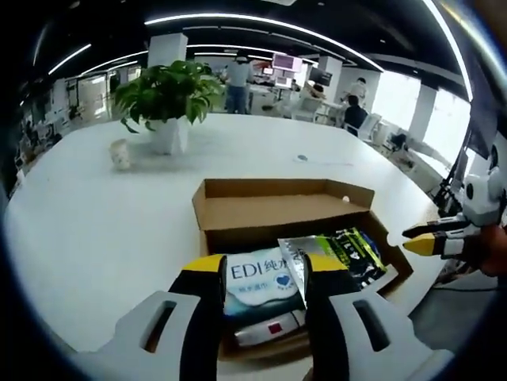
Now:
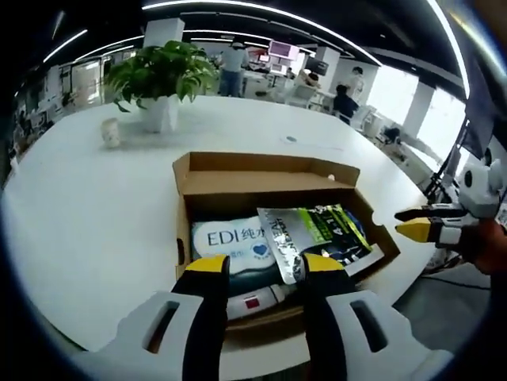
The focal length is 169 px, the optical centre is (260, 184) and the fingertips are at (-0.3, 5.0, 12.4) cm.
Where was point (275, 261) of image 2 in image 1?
[298, 290]
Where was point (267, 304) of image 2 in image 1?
[289, 328]
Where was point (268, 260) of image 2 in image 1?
[291, 290]
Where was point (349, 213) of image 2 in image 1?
[365, 235]
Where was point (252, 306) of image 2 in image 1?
[275, 331]
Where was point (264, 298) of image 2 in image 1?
[286, 322]
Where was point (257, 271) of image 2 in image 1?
[280, 301]
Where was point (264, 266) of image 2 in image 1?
[287, 295]
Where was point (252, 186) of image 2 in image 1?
[271, 217]
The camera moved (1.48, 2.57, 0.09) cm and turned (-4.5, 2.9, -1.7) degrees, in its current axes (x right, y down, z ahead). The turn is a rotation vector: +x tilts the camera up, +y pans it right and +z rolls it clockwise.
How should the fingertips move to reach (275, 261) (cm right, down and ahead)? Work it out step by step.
In image 1: (298, 290)
Lens distortion: too large to triangulate
Estimated depth ≈ 17.9 cm
Right of the camera ≈ 1.7 cm
Down from the camera ≈ 8.8 cm
Offset = (right, down, depth) − fingertips = (1.7, 8.8, 17.9) − (-0.3, 5.0, 12.4) = (2.0, 3.8, 5.5) cm
Between the fingers? no
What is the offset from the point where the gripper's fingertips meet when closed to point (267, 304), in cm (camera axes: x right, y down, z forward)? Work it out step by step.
In image 1: (289, 328)
Lens distortion: too large to triangulate
Estimated depth ≈ 16.4 cm
Right of the camera ≈ 0.8 cm
Down from the camera ≈ 14.3 cm
Offset = (right, down, depth) − fingertips = (0.8, 14.3, 16.4) − (-0.3, 5.0, 12.4) = (1.1, 9.3, 4.0) cm
Between the fingers? no
